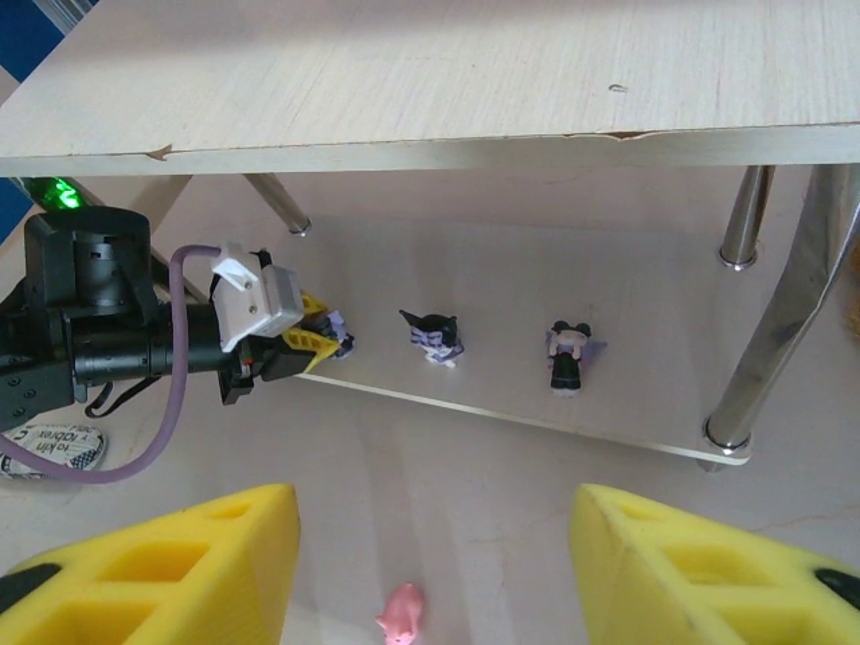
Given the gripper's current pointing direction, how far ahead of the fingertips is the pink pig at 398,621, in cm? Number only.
19.8
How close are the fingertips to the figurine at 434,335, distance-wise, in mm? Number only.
350
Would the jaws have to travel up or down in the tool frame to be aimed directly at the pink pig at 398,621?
down
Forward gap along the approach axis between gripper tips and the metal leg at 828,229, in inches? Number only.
4.8
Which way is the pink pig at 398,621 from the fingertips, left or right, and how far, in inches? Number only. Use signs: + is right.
-1.0
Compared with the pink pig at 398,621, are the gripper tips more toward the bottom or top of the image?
Top.
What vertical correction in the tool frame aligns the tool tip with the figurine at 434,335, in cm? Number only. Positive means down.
13.6
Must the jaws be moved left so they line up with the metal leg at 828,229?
No.
